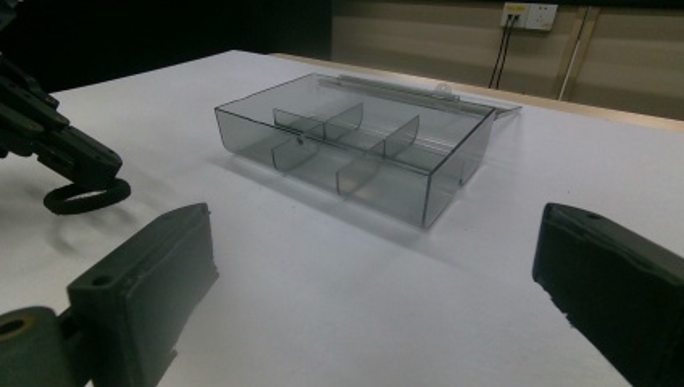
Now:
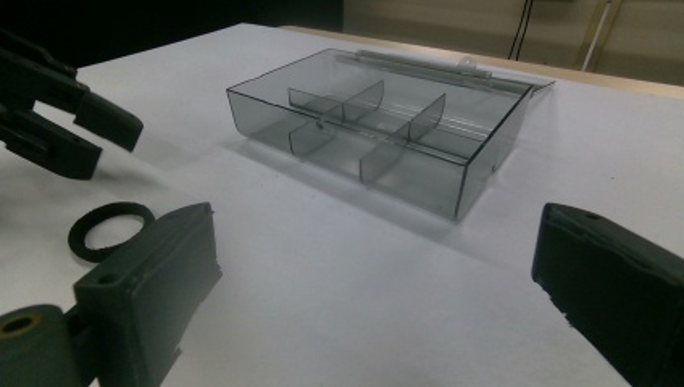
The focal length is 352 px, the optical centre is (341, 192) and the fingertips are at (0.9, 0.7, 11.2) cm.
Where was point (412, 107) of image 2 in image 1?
[389, 127]
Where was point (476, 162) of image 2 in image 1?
[439, 173]
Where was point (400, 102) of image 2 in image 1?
[379, 123]
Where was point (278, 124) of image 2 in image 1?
[263, 141]
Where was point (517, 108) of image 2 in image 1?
[479, 128]
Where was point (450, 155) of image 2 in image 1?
[418, 169]
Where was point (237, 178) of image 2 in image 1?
[223, 190]
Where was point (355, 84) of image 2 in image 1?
[337, 106]
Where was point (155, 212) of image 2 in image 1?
[144, 222]
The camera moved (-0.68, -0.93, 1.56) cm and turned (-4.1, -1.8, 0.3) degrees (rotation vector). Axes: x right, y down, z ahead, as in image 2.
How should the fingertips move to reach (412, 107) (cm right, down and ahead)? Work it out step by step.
In image 1: (389, 127)
Lens distortion: small
Corrected for the turn = (389, 127) rotated by (4.1, 1.8, -0.3) degrees = (401, 100)
Shift in x = 401 − 412 = -11 px
Pixels from centre = 401 − 341 = 60 px
Depth = (focal length × move right − pixels from centre × move ahead) ÷ shift = (352 × (-0.68) − 60 × 1.56) ÷ (-11) = (-239.36 − 93.6) ÷ (-11) = -332.96 ÷ (-11) = 30.3 cm
Right of the camera = (x − centre x) × depth ÷ focal length = (412 − 341) × 30.3 ÷ 352 = 6.1 cm
Down from the camera = (y − centre y) × depth ÷ focal length = (107 − 192) × 30.3 ÷ 352 = -7.3 cm
From the fingertips = (right, down, depth) − fingertips = (6.1, -7.3, 30.3) − (0.9, 0.7, 11.2) = (5.2, -8.0, 19.1) cm
Is that point where the fingertips would close? no
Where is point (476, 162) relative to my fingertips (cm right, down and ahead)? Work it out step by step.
In image 1: (439, 173)
Lens distortion: small
Corrected for the turn = (439, 173) rotated by (4.1, 1.8, -0.3) degrees = (452, 147)
Shift in x = 452 − 476 = -24 px
Pixels from centre = 452 − 341 = 111 px
Depth = (focal length × move right − pixels from centre × move ahead) ÷ shift = (352 × (-0.68) − 111 × 1.56) ÷ (-24) = (-239.36 − 173.16) ÷ (-24) = -412.52 ÷ (-24) = 17.2 cm
Right of the camera = (x − centre x) × depth ÷ focal length = (476 − 341) × 17.2 ÷ 352 = 6.6 cm
Down from the camera = (y − centre y) × depth ÷ focal length = (162 − 192) × 17.2 ÷ 352 = -1.5 cm
From the fingertips = (right, down, depth) − fingertips = (6.6, -1.5, 17.2) − (0.9, 0.7, 11.2) = (5.7, -2.2, 6.0) cm
Is that point where the fingertips would close? no
